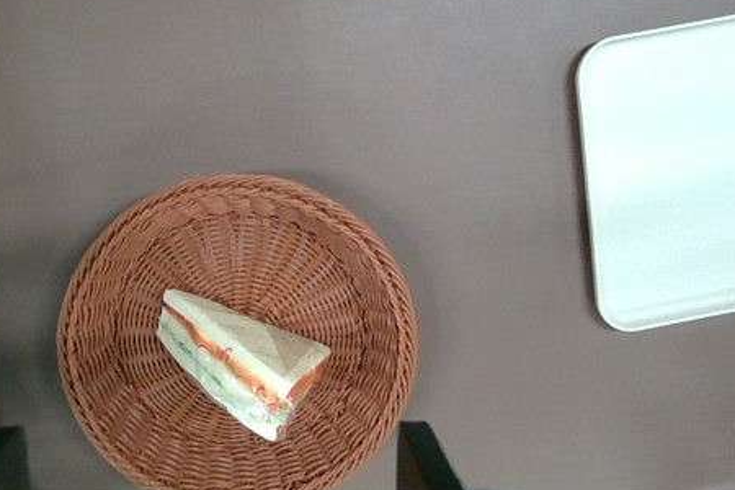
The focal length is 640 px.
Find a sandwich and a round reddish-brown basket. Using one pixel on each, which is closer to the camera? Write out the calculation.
Sandwich: at (242, 358), depth ≈ 46.4 cm
Round reddish-brown basket: at (144, 309), depth ≈ 54.8 cm
Depths: 46.4 < 54.8
Closer: sandwich
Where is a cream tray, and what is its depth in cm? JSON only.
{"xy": [701, 180], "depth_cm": 56.2}
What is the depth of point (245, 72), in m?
0.531
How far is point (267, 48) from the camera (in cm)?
52.8
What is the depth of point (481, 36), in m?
0.534
